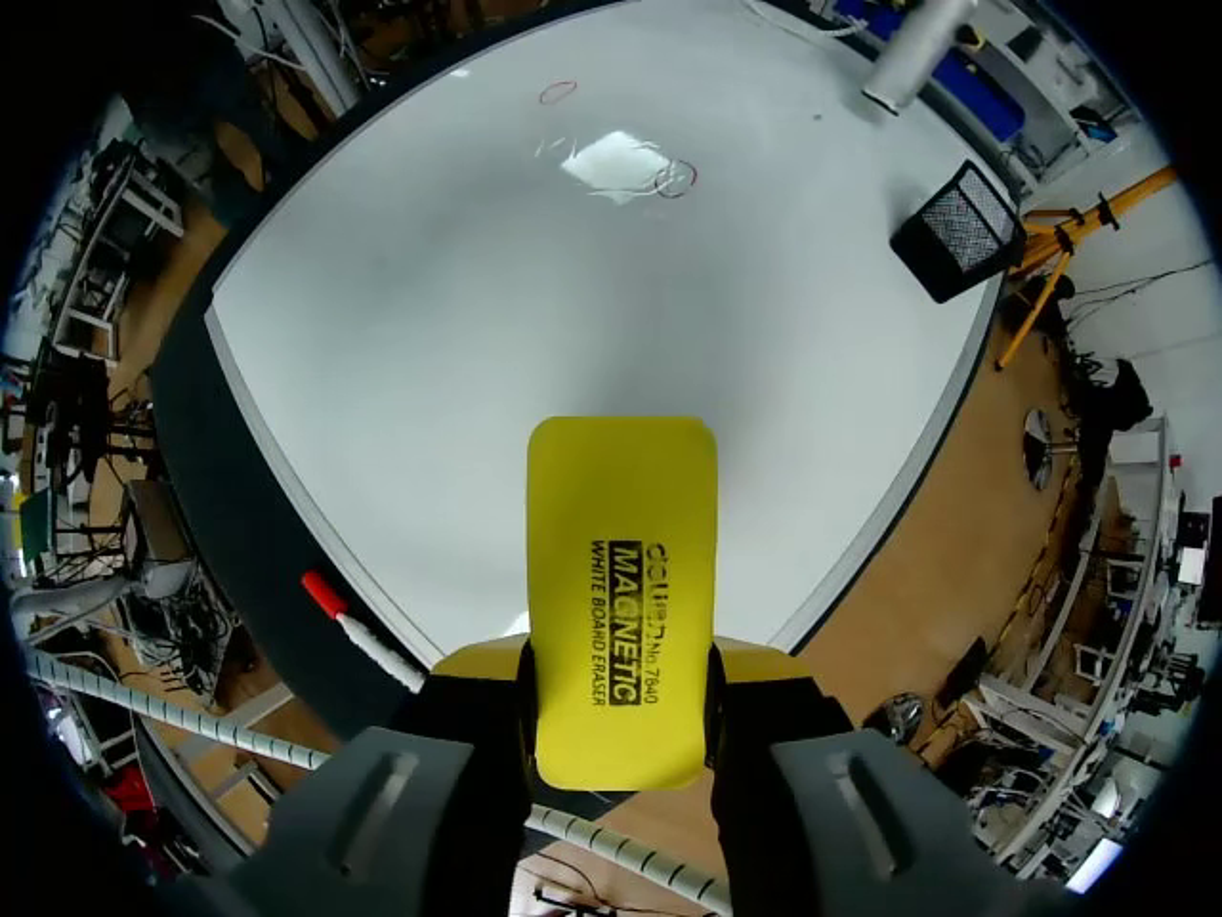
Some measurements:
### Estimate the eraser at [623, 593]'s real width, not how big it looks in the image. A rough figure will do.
For the eraser at [623, 593], the width is 5 centimeters.

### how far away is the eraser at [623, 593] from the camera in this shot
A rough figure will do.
The depth of the eraser at [623, 593] is 9 centimeters.

